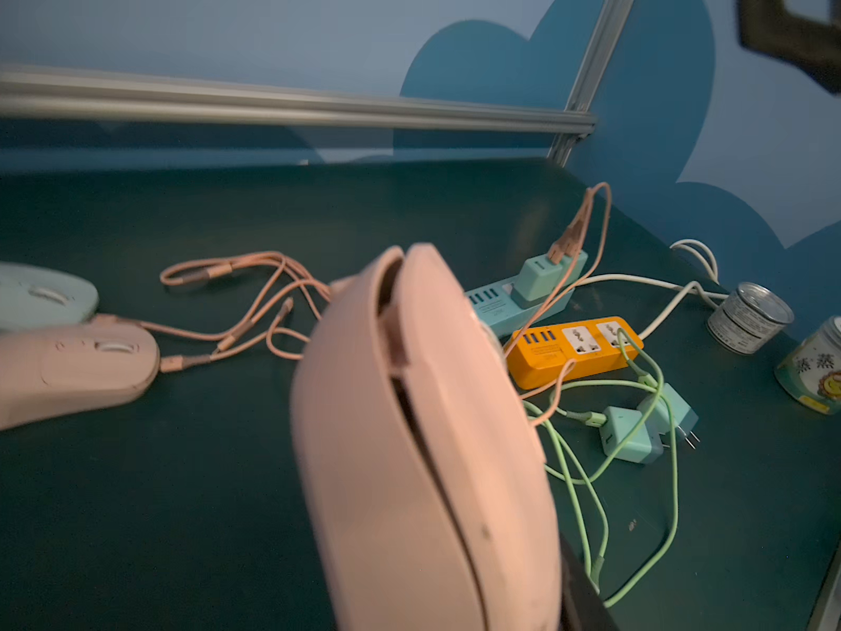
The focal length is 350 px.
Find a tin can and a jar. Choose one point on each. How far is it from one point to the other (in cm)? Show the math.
Tin can: at (749, 316), depth ≈ 44.5 cm
Jar: at (836, 364), depth ≈ 40.2 cm
Difference in the image plane ≈ 8.4 cm
Depth difference = 44.5 - 40.2 = 4.3 cm
Total distance = √(difference in the image plane² + depth difference²) = √(8.4² + 4.3²) = 9.4 cm
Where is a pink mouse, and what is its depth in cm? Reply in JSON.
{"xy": [58, 375], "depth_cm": 21.2}
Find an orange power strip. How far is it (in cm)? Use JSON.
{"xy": [573, 350], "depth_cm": 34.6}
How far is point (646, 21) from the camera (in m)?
0.596
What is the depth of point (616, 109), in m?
0.668
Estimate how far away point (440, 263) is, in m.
0.072
